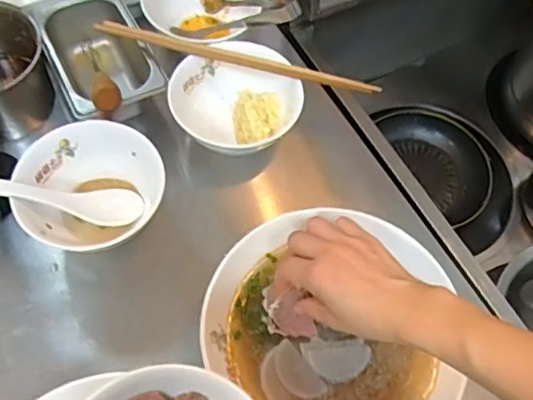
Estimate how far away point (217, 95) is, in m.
0.614
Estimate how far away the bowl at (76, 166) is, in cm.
58.5
